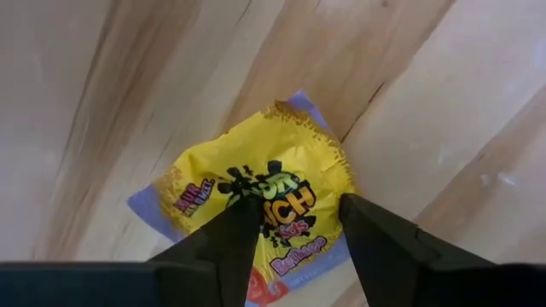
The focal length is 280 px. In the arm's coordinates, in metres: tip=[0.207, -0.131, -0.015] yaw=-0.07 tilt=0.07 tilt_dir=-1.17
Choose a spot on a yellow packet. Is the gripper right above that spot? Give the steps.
Yellow packet: at (275, 159)
Spot straight below the gripper: (300, 204)
Offset right in the image ≈ -0.010 m
Offset up in the image ≈ 0.024 m
Image right, in the arm's axes = (cos(yaw), sin(yaw)) = (cos(-0.07), sin(-0.07)) = (0.998, -0.070)
Image up, in the arm's axes = (-sin(yaw), cos(yaw)) = (0.070, 0.998)
Move = offset right × image right + offset up × image up = -0.010 × (0.998, -0.070) + 0.024 × (0.070, 0.998) = (-0.008, 0.025) m
Target = tip + move = (0.207, -0.131) + (-0.008, 0.025) = (0.199, -0.106) m
Distance to move = √((-0.008)² + 0.025²) = 0.026 m
Lined up (within 0.02 m)? 0.026 ≥ 0.02, so no
